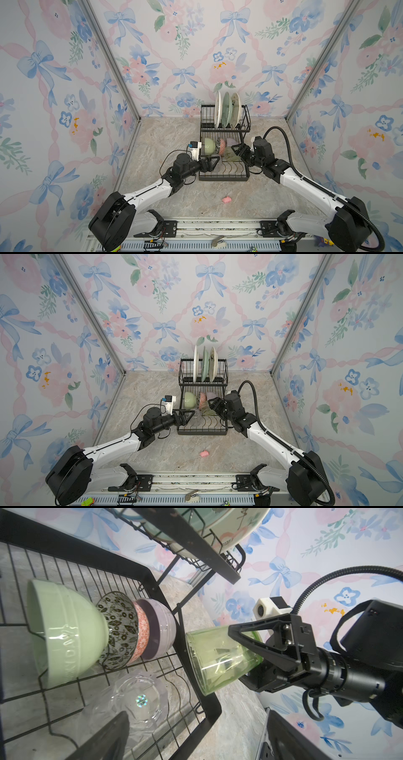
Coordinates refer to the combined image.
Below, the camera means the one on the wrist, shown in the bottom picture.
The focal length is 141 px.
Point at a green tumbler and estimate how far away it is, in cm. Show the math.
Pixel: (209, 660)
Opposite edges: (207, 628), (234, 680)
Apparent size = sqrt((234 - 207)**2 + (680 - 628)**2) = 59 px
Real size ~ 7.0 cm
Depth = focal length * real size / apparent size = 141 * 7.0 / 59 = 16.7 cm
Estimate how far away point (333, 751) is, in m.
0.548
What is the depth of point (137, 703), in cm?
15.1
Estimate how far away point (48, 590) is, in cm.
13.6
